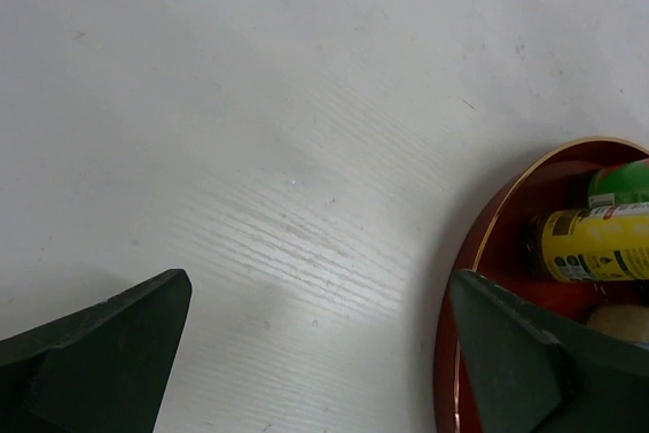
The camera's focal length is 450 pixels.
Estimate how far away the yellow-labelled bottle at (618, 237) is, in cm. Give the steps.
Physical size ≈ 3.8 cm
Opposite edges: (617, 206), (621, 279)
Size in pixels = √((621 - 617)² + (279 - 206)²) = 73 px
Distance from the camera = focal length × physical size / size in pixels = 450 × 3.8 / 73 = 23.4 cm
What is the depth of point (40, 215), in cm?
17.0
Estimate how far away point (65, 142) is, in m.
0.176
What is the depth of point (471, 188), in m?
0.271
